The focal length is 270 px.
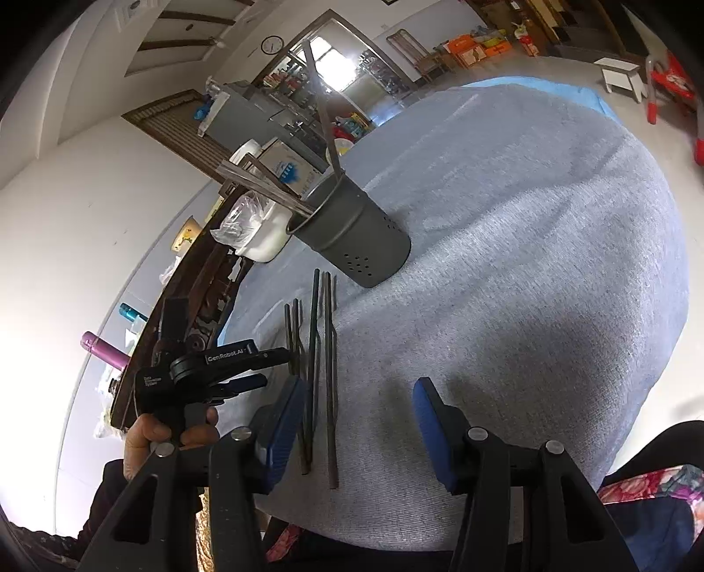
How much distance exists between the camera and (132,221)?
4.607ft

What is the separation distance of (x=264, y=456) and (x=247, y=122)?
10.445 ft

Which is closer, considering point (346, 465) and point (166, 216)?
point (346, 465)

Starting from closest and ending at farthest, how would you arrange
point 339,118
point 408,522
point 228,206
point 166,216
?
1. point 408,522
2. point 228,206
3. point 166,216
4. point 339,118

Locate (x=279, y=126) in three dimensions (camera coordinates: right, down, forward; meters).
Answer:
(-0.804, -1.934, 2.293)

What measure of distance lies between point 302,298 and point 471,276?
252 millimetres

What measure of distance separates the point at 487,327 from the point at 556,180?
0.457 feet

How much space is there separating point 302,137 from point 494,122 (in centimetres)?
299.3

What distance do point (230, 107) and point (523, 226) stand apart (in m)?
3.18

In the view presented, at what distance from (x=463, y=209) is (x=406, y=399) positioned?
0.576ft

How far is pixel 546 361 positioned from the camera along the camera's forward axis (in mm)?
117

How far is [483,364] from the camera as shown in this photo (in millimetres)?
146

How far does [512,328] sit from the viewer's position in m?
0.14

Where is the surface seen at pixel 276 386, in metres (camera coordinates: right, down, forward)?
(-0.094, 0.091, 0.306)

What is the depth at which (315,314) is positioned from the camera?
0.32 m

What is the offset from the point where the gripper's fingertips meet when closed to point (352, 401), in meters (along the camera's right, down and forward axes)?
(-0.003, 0.036, 0.079)

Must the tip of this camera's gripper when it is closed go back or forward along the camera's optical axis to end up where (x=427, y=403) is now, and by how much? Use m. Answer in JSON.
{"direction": "back", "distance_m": 0.028}

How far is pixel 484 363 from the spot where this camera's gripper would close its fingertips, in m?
0.08

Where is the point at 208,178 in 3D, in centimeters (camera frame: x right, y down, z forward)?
(-144.4, -129.8, 214.4)

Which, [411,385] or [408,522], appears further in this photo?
[411,385]

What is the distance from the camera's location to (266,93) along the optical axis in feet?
8.39

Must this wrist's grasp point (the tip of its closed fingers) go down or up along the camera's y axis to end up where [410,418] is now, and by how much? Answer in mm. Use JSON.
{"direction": "down", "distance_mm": 33}

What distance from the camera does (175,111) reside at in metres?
2.03

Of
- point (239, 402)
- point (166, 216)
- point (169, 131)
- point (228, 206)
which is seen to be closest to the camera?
point (239, 402)

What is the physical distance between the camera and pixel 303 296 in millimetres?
380

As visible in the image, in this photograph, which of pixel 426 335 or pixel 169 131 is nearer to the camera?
pixel 426 335

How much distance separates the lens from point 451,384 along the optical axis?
155 millimetres
